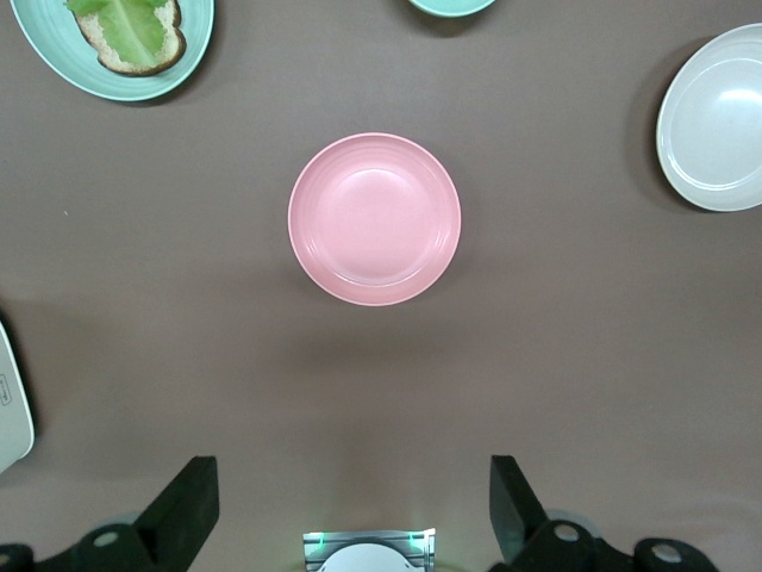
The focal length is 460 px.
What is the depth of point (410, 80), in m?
0.51
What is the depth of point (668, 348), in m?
0.61
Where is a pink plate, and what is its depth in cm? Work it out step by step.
Pixel: (374, 209)
Endpoints: (314, 158), (435, 280)
Size in pixels = √((435 − 314)² + (280 − 158)²) = 172 px
Real size ≈ 19.6 cm
Distance from the camera = focal length × real size / size in pixels = 460 × 19.6 / 172 = 52.4 cm
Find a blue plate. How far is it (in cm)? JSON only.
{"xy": [45, 20], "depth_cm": 47.3}
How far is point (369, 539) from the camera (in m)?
0.68
